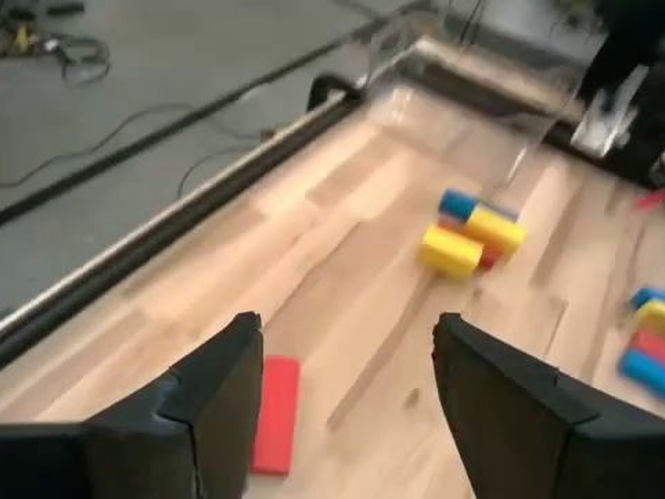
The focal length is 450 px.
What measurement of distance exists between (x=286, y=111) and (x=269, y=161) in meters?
1.730

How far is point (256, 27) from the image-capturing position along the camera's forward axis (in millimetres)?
2750

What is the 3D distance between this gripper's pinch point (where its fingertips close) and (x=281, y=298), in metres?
0.329

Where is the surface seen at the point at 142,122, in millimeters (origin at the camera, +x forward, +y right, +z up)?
(1955, -852, 566)

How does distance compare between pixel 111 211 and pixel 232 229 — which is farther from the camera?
pixel 111 211

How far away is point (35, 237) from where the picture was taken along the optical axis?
1459mm

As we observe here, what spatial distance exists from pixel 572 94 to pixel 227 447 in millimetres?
879

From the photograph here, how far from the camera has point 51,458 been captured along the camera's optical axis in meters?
0.034

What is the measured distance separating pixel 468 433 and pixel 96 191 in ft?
5.966

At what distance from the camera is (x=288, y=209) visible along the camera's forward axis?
514 mm

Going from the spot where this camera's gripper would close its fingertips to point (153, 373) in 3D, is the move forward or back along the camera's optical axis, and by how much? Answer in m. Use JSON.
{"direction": "forward", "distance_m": 0.254}

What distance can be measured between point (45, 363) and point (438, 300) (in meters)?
0.363

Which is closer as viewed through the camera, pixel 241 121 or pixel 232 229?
pixel 232 229

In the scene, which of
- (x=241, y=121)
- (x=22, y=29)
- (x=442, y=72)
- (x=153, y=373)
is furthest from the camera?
(x=22, y=29)

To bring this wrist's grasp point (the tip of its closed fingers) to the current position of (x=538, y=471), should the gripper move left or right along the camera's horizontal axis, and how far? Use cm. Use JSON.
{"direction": "right", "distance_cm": 2.6}

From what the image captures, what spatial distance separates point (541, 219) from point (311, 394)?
37.5 centimetres

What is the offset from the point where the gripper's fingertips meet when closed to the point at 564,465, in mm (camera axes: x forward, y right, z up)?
(-49, 27, -8)

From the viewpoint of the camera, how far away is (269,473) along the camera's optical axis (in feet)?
1.059

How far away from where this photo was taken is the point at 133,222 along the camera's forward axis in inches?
61.66

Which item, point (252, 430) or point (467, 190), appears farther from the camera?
point (467, 190)

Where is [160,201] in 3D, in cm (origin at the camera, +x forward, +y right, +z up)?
(165.3, -65.1, 18.0)

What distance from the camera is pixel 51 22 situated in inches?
95.03

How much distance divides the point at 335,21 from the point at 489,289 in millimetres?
2909

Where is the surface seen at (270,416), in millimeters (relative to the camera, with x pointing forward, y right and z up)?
(341, -48, -128)

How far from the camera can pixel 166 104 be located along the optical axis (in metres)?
2.071

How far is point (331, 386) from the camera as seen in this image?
0.382 metres

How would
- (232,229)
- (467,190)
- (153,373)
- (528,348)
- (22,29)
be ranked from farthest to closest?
(22,29) → (467,190) → (232,229) → (528,348) → (153,373)
